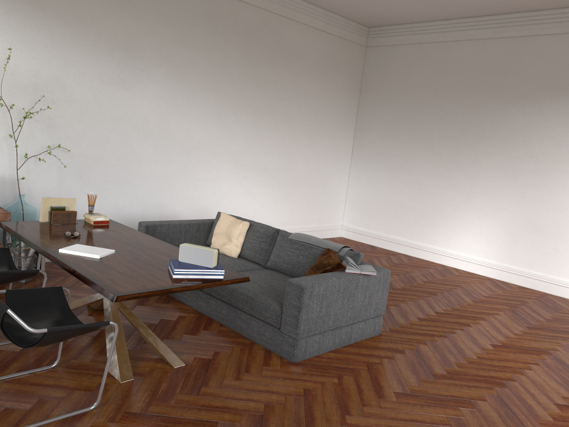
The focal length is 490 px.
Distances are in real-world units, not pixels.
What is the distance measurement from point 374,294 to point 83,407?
262 centimetres

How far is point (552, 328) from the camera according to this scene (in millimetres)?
5565

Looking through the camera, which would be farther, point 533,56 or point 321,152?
point 321,152

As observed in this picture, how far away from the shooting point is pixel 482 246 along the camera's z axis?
7.84 metres

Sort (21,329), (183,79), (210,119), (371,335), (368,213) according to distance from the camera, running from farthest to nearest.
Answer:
(368,213)
(210,119)
(183,79)
(371,335)
(21,329)

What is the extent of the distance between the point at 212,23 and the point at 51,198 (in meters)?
3.67

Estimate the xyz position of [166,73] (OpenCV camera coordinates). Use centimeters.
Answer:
(-156, -199, 653)

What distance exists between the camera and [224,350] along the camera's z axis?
4.01m

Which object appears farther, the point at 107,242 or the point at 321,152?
the point at 321,152

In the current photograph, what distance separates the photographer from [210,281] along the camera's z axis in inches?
129

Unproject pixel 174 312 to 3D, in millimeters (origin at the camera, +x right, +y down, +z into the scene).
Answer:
(-1052, 847, 4721)

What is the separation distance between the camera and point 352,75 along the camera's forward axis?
9156 mm

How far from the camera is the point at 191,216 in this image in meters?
7.25

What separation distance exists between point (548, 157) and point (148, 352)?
20.3ft

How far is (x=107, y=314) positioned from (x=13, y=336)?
3.15 feet

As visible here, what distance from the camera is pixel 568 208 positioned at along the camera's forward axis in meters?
6.94

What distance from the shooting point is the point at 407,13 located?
26.3 feet

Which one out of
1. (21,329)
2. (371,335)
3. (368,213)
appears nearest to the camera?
(21,329)

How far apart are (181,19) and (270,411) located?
5302 mm

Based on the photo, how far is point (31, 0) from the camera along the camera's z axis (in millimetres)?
5269

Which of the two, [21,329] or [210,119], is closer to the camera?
[21,329]

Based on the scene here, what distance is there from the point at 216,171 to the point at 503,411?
202 inches

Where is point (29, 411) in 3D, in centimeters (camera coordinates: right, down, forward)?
(-150, 110, 289)
